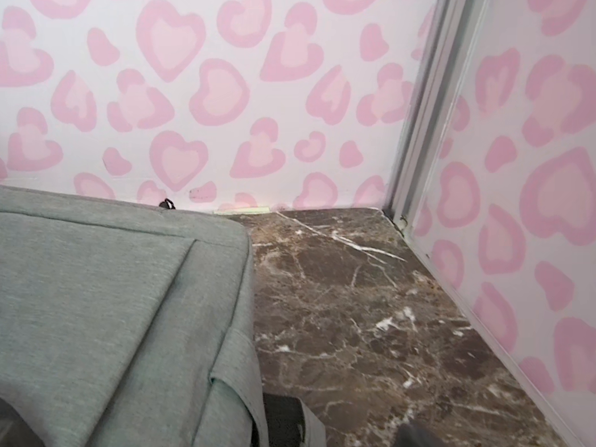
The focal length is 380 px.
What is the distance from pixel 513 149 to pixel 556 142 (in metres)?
0.04

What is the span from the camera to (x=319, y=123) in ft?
1.62

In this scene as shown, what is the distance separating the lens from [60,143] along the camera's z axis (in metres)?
0.41

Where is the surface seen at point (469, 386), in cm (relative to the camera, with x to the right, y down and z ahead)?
(12.2, 11.5, 32.8)

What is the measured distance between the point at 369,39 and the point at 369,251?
8.73 inches

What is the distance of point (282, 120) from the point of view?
0.48 m

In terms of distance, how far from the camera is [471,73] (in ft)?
1.56

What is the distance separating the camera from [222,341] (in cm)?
24.0

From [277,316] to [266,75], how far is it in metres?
0.26

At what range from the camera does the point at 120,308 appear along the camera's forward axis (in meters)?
0.23

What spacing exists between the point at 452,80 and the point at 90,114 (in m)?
0.42

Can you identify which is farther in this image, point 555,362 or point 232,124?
point 232,124

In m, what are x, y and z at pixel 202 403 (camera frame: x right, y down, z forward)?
(-0.053, 0.093, 0.205)

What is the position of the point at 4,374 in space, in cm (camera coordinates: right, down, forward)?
(-16.5, 8.1, 18.4)

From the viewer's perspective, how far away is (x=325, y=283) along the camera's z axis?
39.9 centimetres

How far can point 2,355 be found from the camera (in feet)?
0.63

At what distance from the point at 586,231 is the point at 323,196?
0.26 m

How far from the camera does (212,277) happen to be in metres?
0.27

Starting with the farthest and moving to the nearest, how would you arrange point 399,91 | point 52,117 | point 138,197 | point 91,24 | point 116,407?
point 399,91 > point 138,197 > point 52,117 > point 91,24 > point 116,407

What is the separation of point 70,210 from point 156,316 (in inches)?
6.17

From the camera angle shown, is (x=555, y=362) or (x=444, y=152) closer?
(x=555, y=362)

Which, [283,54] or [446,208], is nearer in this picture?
[283,54]

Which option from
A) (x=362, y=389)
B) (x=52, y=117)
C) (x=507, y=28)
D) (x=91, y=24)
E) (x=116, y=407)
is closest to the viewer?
(x=116, y=407)
